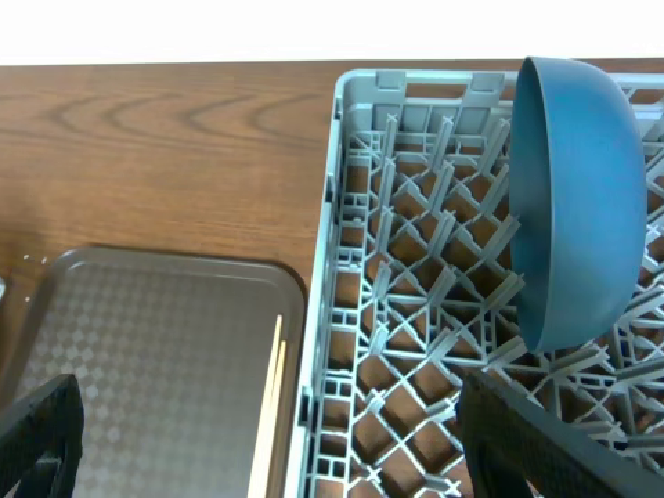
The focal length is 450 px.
Q: How far away is the plate at (576, 195) from the hand's fingertips? I need it in cm. Tell me briefly.
A: My estimate: 20.6 centimetres.
